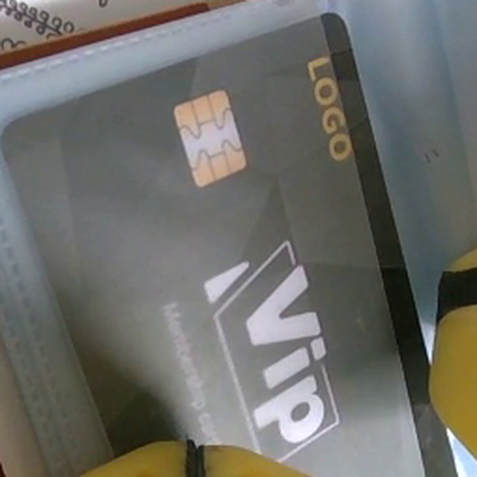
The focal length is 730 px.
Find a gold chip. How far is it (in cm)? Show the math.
Pixel: (204, 124)
Edges: (198, 98), (222, 179)
Size in pixels = √((222 − 198)² + (179 − 98)²) = 84 px
Actual size ≈ 1.1 cm
Distance from the camera = focal length × actual size ÷ size in pixels = 730 × 1.1 ÷ 84 = 9.6 cm
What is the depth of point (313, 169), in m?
0.105
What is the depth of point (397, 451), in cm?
11.3
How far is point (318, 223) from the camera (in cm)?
10.6
